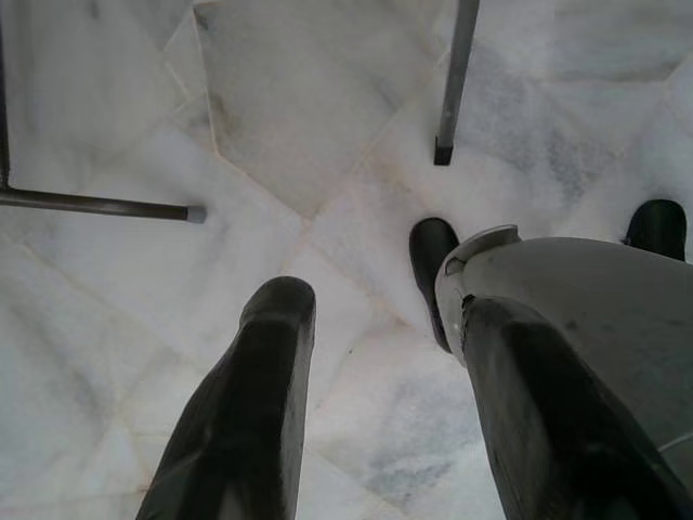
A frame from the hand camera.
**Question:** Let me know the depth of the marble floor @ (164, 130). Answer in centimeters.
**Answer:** approximately 63.7 centimeters

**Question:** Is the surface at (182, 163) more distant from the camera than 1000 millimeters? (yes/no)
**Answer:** no

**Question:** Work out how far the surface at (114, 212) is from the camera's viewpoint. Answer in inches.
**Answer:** approximately 22.6 inches

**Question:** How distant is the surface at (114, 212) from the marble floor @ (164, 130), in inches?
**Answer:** approximately 5.8 inches

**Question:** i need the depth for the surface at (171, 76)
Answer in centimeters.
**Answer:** approximately 62.7 centimeters

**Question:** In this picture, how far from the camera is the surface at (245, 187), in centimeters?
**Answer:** approximately 63.6 centimeters

